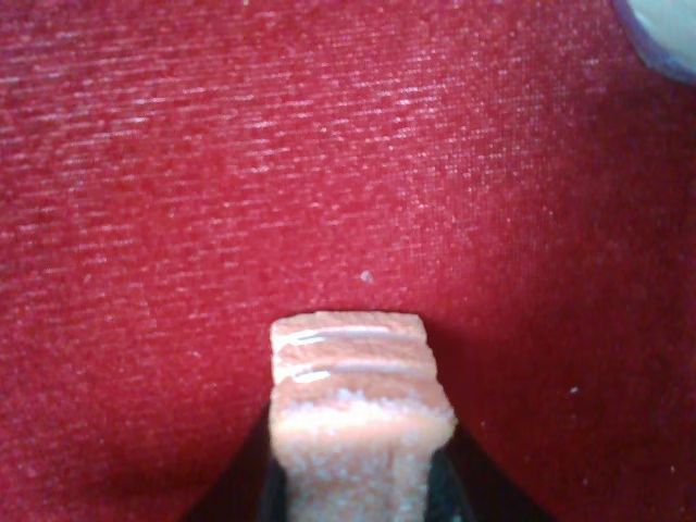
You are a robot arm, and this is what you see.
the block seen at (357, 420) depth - 0.087 metres
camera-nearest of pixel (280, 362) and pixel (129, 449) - pixel (280, 362)
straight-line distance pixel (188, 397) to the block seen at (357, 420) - 0.051 metres
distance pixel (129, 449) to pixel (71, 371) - 0.020 metres
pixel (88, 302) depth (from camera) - 0.118 metres
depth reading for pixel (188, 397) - 0.126 metres
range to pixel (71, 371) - 0.122 metres
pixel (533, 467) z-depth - 0.140 metres
